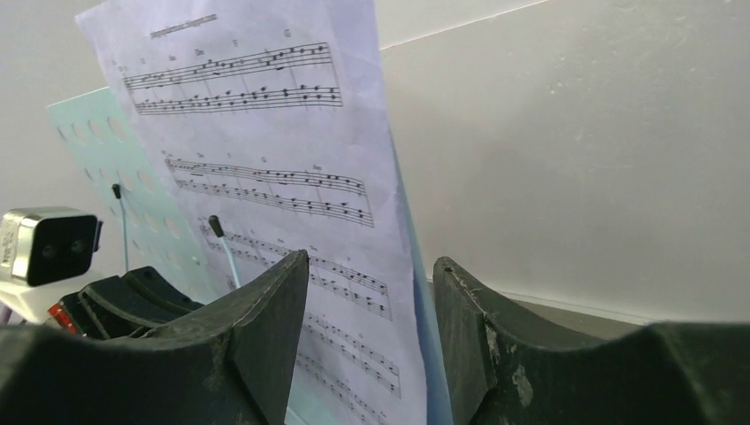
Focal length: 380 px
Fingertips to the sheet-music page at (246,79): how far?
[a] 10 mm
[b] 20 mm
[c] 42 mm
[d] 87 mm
d
